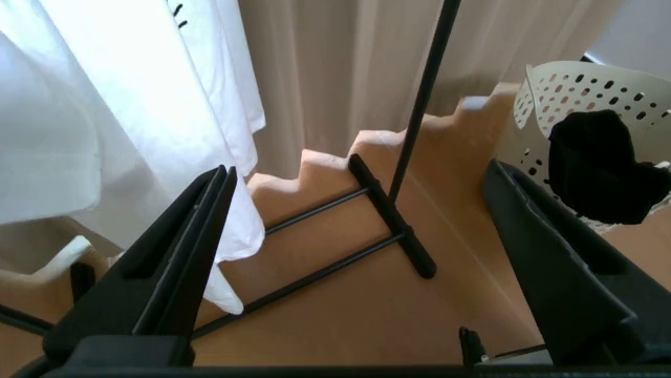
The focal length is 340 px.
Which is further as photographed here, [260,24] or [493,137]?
[493,137]

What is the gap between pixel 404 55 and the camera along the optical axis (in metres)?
0.847

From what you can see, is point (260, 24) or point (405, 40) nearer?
point (260, 24)

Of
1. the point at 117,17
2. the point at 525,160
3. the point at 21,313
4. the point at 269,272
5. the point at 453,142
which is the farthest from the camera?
the point at 453,142

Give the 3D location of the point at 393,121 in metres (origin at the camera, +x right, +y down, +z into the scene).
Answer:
(0.184, -0.200, 1.037)

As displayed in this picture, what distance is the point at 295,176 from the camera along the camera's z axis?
954 mm

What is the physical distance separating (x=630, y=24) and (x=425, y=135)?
74.0 cm

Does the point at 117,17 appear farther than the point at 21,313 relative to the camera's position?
No

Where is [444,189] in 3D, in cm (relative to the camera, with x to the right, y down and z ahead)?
(32.4, 0.6, 99.8)

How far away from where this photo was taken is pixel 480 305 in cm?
80.9

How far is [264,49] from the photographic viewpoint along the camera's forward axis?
604 mm

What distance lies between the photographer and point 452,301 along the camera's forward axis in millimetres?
813

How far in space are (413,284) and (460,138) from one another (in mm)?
536

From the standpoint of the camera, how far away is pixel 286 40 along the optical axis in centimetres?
66.3

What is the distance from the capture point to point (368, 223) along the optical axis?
930 millimetres

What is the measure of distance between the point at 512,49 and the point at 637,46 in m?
0.435

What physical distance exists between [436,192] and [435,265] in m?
0.237

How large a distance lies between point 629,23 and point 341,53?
102.8 centimetres

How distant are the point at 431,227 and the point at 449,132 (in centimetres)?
37.4

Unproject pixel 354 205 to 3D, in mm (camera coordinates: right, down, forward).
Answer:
(62, 50, 963)

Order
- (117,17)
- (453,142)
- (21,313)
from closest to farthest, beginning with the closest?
(117,17) < (21,313) < (453,142)

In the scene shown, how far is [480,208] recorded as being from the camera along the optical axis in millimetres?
962

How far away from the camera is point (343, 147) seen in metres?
0.988
